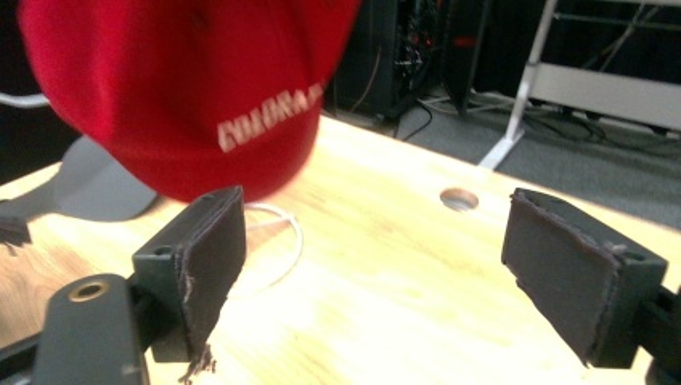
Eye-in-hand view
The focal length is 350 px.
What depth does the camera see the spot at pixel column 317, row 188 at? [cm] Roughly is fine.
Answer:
48 centimetres
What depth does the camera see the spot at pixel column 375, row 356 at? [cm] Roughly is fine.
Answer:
30 centimetres
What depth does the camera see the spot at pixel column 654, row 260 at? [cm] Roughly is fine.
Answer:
6 centimetres
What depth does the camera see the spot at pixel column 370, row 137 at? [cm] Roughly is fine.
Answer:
59 centimetres
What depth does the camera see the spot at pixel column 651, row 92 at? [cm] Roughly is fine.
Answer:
130 centimetres
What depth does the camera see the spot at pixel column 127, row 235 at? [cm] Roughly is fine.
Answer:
42 centimetres
